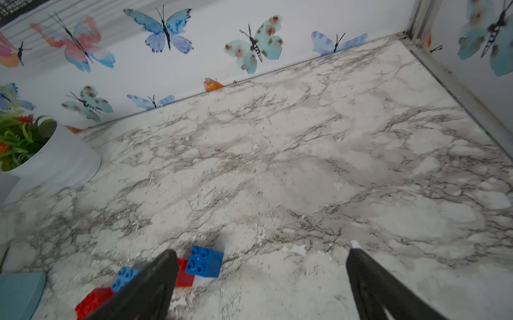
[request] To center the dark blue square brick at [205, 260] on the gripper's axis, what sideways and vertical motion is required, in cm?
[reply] Left by 7 cm / down by 13 cm
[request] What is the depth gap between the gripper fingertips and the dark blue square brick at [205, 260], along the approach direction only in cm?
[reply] 9 cm
